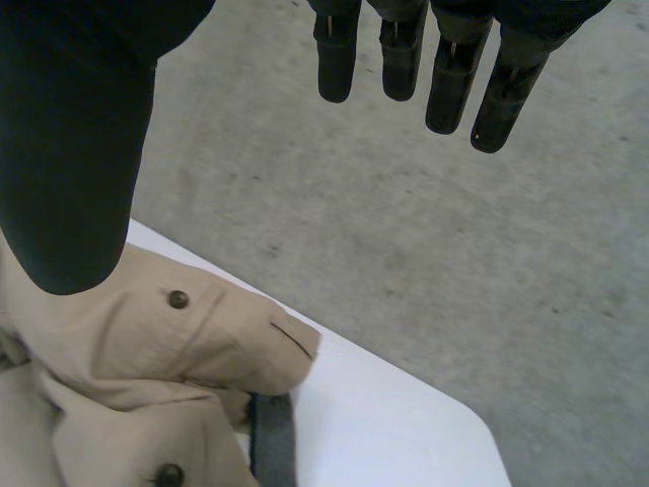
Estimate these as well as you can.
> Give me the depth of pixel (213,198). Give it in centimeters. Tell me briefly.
Pixel (213,198) lies at roughly 66.7 centimeters from the camera.
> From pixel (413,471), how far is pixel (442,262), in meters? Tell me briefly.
The distance separating pixel (413,471) and pixel (442,262) is roughly 0.298 meters.
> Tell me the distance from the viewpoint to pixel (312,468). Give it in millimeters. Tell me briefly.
Along the camera's viewing axis, pixel (312,468) is 389 millimeters out.
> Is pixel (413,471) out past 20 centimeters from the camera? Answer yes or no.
yes
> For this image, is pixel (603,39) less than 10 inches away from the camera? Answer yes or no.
no
